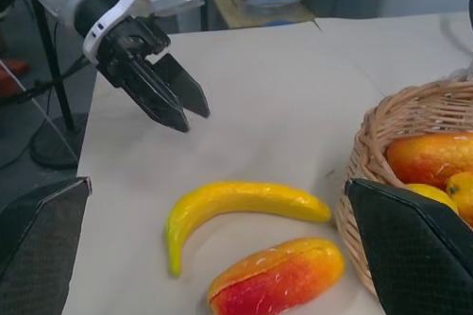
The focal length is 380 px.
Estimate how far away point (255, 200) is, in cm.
32.9
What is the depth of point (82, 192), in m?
0.095
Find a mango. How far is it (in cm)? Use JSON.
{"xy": [285, 275], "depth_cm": 25.2}
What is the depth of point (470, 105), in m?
0.332
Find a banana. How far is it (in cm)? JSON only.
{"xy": [215, 199], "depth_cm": 32.4}
